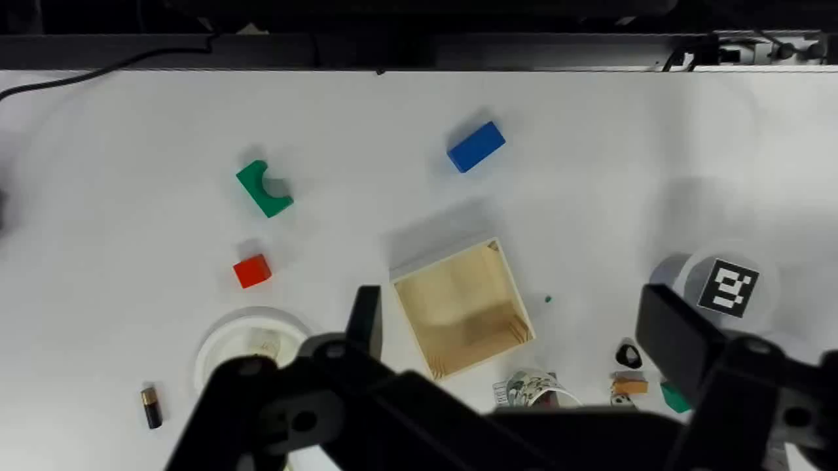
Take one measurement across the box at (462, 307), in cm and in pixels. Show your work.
Real size ≈ 13.5 cm
Endpoints: (443, 257), (483, 361)
Size in pixels = √((483 - 443)² + (361 - 257)²) = 111 px
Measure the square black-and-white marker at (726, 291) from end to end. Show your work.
Real size ≈ 5.9 cm
Endpoints: (719, 312), (737, 265)
Size in pixels = √((737 - 719)² + (312 - 265)²) = 50 px
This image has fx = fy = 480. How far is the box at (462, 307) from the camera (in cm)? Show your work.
Distance from the camera = focal length × real size / size in pixels = 480 × 13.5 / 111 = 58.4 cm
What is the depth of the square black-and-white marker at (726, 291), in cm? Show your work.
Distance from the camera = focal length × real size / size in pixels = 480 × 5.9 / 50 = 56.6 cm
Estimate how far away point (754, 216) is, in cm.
62.0
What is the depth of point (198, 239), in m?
0.576
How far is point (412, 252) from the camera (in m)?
0.597
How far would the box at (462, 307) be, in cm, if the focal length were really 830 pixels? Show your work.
Distance from the camera = focal length × real size / size in pixels = 830 × 13.5 / 111 = 100.9 cm
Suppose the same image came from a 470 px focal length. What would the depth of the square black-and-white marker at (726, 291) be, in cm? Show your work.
Distance from the camera = focal length × real size / size in pixels = 470 × 5.9 / 50 = 55.5 cm
